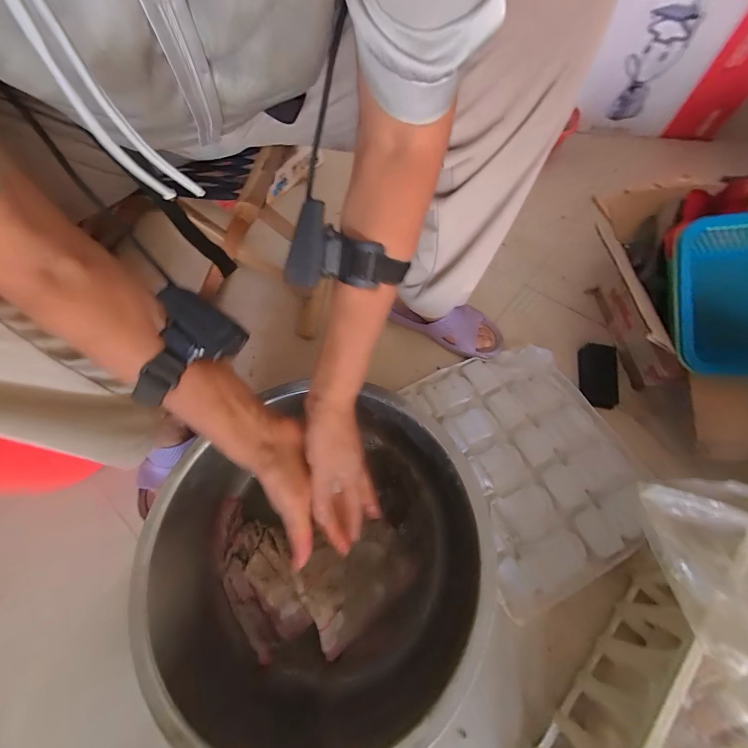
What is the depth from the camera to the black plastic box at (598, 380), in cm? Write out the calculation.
Opposite edges: (596, 343), (599, 408)
Actual span across the line of sight ≈ 11.5 cm
Span in pixels = √((599 − 596)² + (408 − 343)²) = 65 px
Focal length ≈ 310 px
Distance = focal length × actual span ÷ span in pixels = 310 × 11.5 ÷ 65 = 54.8 cm
